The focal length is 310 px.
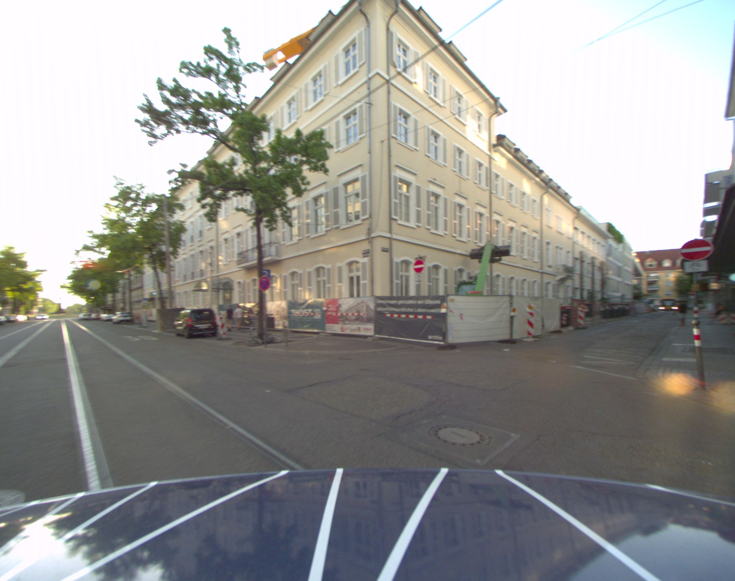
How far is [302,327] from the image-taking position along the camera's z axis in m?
17.6

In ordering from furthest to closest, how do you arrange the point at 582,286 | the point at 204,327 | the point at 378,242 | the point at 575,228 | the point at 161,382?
the point at 582,286 > the point at 575,228 > the point at 204,327 > the point at 378,242 > the point at 161,382

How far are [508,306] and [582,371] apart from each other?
5259 millimetres

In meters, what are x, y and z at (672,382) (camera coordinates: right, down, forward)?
(6.20, 1.90, 6.83)

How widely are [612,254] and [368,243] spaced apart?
63.3 metres

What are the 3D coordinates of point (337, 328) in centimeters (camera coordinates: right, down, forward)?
(-161, 197, 1567)

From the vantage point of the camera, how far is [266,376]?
744 cm

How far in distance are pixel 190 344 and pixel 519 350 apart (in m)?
14.9

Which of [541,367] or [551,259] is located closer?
[541,367]

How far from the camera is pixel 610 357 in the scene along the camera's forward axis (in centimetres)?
1017

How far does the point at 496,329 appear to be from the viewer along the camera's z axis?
12579 millimetres

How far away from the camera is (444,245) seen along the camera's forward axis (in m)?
18.7

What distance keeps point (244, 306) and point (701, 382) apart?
2254 centimetres

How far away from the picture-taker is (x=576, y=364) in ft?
29.9

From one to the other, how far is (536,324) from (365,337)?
7.46m

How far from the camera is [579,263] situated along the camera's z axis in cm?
4426

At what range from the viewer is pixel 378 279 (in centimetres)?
1460

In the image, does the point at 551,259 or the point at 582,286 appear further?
the point at 582,286

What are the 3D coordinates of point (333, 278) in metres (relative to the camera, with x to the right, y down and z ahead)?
(-1.95, -0.65, 16.82)

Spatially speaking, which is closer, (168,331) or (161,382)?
(161,382)

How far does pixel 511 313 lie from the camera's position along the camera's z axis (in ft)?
42.8

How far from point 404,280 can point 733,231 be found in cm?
1049

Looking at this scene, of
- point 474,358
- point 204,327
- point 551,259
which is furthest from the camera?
point 551,259
